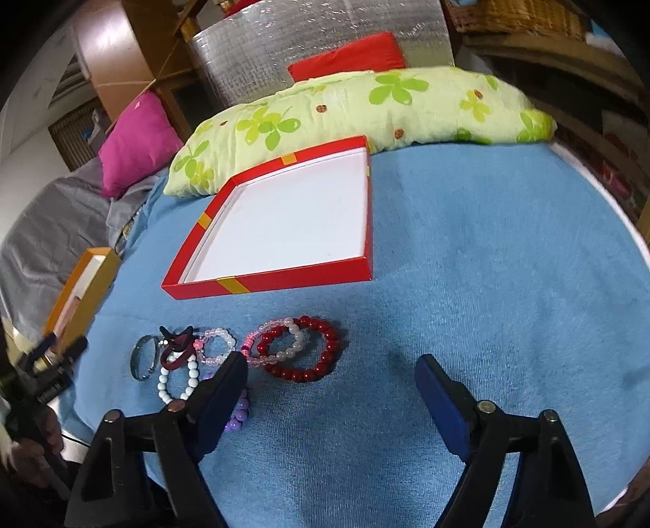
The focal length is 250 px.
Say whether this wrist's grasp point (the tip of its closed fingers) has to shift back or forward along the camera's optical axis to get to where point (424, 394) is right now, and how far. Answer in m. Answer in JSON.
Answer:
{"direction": "back", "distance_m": 0.031}

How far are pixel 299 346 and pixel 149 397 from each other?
0.660 feet

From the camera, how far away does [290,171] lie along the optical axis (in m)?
0.394

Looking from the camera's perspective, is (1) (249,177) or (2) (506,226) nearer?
(2) (506,226)

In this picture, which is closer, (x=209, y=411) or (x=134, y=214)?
(x=209, y=411)

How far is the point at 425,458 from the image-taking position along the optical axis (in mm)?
120

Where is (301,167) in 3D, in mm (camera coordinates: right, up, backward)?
(-48, 203, -390)

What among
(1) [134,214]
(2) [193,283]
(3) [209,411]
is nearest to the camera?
(3) [209,411]

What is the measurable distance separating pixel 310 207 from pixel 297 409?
0.766 feet

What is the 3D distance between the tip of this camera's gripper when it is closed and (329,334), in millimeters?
57

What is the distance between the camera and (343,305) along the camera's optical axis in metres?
0.206

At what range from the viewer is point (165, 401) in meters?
0.198

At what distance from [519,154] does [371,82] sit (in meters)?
0.277

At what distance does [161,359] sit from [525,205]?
0.444 meters

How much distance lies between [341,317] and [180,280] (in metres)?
0.244

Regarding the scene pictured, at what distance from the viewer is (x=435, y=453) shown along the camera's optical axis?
0.120m

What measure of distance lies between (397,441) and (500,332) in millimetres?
104

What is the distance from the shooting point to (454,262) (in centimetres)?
19.7

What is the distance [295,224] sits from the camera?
0.291 m

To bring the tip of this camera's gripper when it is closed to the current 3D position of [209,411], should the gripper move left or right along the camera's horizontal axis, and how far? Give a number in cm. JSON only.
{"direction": "left", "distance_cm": 4.3}

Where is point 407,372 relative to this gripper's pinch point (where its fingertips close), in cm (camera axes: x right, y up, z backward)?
(5.2, -2.2, -2.7)

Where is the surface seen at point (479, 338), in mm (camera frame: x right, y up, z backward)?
(106, -38, -151)

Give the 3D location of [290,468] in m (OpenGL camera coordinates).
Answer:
(-0.027, -0.128, -0.139)

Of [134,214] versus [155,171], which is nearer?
[134,214]

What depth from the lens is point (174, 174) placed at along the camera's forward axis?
1.499 feet

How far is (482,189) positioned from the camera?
0.247m

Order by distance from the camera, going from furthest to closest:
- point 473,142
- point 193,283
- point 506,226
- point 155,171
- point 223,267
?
point 155,171, point 473,142, point 223,267, point 193,283, point 506,226
